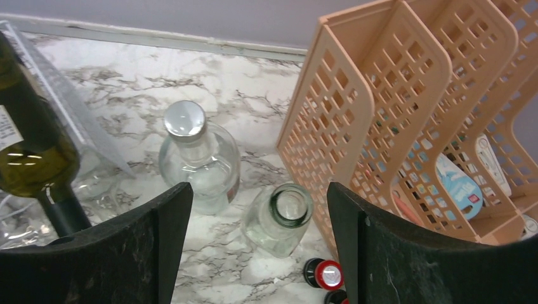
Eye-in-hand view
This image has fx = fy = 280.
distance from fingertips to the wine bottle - 10 in
